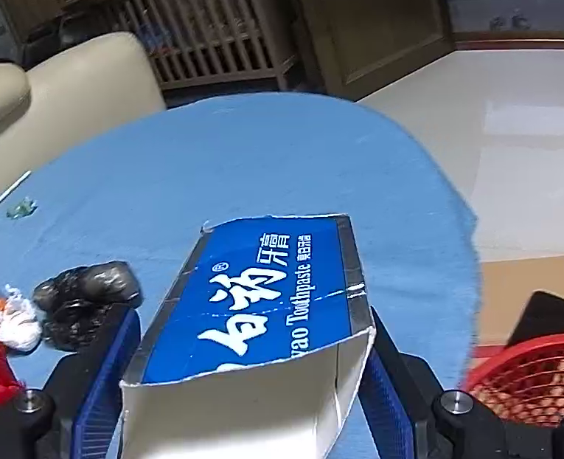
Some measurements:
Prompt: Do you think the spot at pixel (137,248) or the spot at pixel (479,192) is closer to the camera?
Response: spot at pixel (137,248)

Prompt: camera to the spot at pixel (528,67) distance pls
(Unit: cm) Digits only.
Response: 193.3

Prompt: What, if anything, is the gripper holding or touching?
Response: An open toothpaste box

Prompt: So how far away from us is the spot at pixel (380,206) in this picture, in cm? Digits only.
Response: 44.7

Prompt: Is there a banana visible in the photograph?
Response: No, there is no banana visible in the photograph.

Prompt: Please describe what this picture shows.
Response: A gripper holds an open blue and white toothpaste box over a table with a blue covering, with a cream-coloured seat, a pale shiny floor and a red basket also in view.

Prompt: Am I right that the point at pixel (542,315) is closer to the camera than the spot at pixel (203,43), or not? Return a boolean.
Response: true

